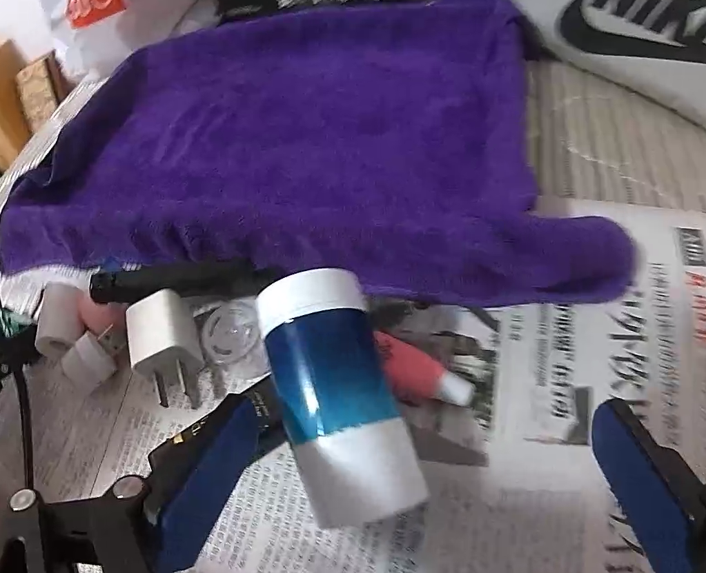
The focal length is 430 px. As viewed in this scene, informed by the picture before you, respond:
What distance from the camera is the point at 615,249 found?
0.14 m

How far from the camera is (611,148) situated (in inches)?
7.72

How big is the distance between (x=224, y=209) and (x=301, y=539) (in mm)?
129

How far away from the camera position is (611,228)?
0.448 ft

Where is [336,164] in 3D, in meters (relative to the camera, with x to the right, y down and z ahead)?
(-0.010, -0.064, 0.217)

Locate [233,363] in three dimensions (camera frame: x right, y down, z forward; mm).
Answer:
(-51, 32, 173)

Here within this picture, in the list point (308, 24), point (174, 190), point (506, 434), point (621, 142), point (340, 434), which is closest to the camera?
point (340, 434)

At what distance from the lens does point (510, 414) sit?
0.14m

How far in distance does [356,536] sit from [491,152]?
16.3 centimetres

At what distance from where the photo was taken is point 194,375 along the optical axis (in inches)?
6.78

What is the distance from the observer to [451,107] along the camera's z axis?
0.740 ft

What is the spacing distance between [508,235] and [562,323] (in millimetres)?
46

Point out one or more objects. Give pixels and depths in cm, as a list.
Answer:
- blue-and-white bottle [339,392]: 11.5 cm

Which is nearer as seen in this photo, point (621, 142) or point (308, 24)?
point (621, 142)

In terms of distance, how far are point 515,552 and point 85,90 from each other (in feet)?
1.93

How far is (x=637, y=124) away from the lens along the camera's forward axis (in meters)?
0.20

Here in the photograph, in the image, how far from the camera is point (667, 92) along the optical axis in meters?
0.19

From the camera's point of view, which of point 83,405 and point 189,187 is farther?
point 189,187
